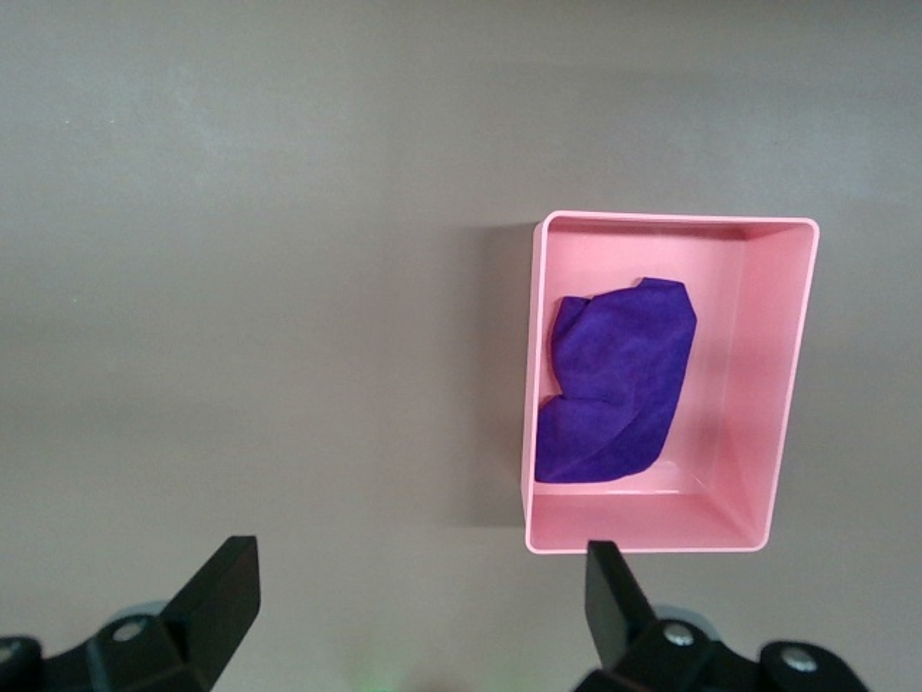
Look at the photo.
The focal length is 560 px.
**Question:** Is the measured width of the cloth at (623, 342) below 2 inches? Yes or no?
**Answer:** No

**Question:** In the wrist camera image, which vertical direction is the cloth at (623, 342) from the pink bin at (706, 498)? Reply with down or up.
**Answer:** Up

**Question:** To be centred horizontally in the shot, must the cloth at (623, 342) move to the right or to the left?
**Answer:** Left

